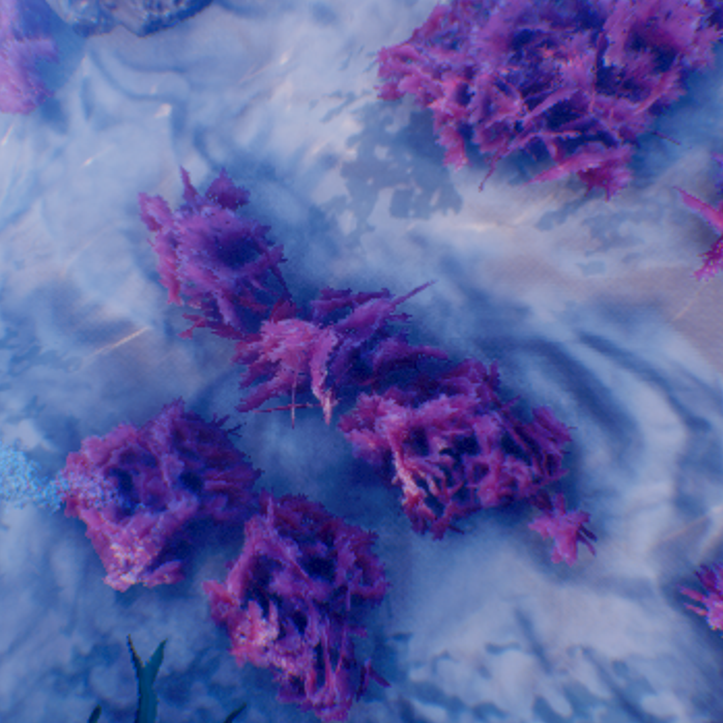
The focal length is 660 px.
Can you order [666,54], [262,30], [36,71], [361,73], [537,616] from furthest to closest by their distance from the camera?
[36,71]
[262,30]
[361,73]
[666,54]
[537,616]

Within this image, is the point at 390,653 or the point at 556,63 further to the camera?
the point at 556,63

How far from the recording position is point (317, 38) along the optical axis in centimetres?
637

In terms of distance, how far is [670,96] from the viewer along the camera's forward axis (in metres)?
4.65

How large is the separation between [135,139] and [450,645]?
566cm

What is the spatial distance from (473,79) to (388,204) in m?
1.17

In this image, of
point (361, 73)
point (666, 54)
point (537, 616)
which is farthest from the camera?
point (361, 73)

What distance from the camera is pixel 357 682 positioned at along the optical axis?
13.5ft

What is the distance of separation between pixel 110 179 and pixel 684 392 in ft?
18.3

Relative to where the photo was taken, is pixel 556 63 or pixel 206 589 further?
pixel 556 63

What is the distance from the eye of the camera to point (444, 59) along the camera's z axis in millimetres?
5079

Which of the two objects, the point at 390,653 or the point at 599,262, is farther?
the point at 599,262

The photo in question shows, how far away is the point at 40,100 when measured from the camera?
7479mm

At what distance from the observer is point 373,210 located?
214 inches

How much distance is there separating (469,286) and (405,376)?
83 centimetres

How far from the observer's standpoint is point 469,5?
17.7 ft

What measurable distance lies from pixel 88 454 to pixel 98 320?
156 cm

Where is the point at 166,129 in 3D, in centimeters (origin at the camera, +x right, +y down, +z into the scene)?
(-205, -243, 671)

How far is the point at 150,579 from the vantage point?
454cm

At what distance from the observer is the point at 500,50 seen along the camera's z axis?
4.92 m

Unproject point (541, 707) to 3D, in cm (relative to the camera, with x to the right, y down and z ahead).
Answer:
(97, 189, 379)

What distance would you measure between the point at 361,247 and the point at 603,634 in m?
3.19

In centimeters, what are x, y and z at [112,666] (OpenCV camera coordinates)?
(-165, 200, 435)
